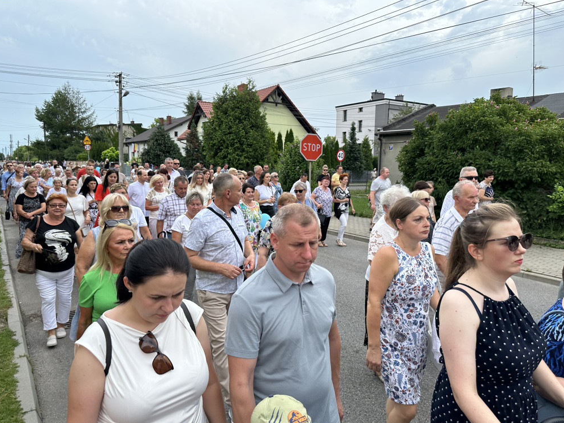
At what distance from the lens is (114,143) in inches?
2724

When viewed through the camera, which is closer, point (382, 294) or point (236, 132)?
point (382, 294)

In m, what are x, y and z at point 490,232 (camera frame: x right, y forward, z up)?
(1.09, 2.14, -0.11)

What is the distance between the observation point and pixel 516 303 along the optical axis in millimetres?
2128

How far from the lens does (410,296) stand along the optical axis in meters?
2.95

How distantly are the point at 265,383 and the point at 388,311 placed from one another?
1.37 meters

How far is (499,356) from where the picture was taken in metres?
1.92

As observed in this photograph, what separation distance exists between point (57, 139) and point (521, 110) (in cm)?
7391

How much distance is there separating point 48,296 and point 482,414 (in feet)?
16.8

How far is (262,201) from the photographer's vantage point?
1076cm

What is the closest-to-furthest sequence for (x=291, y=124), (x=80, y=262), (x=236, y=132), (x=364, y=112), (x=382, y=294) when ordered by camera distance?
(x=382, y=294) → (x=80, y=262) → (x=236, y=132) → (x=291, y=124) → (x=364, y=112)

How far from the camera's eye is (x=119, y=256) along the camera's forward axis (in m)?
3.16

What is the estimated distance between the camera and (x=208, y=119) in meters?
30.9

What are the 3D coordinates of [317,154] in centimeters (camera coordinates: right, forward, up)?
(123, 1410, 198)

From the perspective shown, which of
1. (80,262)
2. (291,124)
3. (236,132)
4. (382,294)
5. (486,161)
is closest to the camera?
(382,294)

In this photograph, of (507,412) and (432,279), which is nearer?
(507,412)

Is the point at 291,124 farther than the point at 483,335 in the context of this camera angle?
Yes

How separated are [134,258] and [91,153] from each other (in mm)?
67119

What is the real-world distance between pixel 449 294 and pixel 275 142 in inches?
1568

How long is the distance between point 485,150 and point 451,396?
12720 mm

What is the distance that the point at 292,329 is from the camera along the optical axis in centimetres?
202

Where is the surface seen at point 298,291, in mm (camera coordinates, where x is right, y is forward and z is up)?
(87, 2105, -413)

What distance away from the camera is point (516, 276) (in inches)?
342
